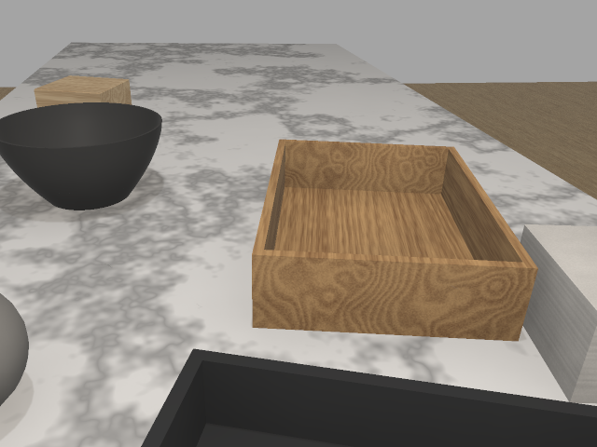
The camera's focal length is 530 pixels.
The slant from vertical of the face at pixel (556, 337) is 0 deg.
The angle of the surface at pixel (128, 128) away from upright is 22 deg.
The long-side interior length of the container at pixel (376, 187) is 16.4 centimetres.
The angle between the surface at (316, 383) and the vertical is 0 deg.
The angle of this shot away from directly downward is 63 deg.
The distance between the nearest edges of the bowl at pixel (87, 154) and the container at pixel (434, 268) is 8.5 centimetres.
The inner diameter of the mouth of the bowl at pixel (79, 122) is 11.1 centimetres.
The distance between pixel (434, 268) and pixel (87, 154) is 22.4 centimetres.
